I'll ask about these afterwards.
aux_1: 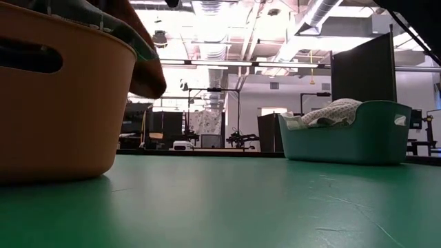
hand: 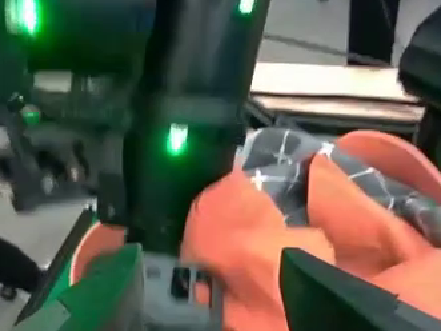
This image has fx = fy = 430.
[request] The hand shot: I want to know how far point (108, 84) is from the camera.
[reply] 18.2 centimetres.
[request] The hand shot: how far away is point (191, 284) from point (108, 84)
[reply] 9.0 centimetres.
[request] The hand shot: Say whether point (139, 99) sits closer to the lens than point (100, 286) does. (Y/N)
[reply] N.
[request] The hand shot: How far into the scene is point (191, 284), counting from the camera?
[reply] 15.4 centimetres.
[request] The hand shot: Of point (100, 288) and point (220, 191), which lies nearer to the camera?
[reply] Point (100, 288).
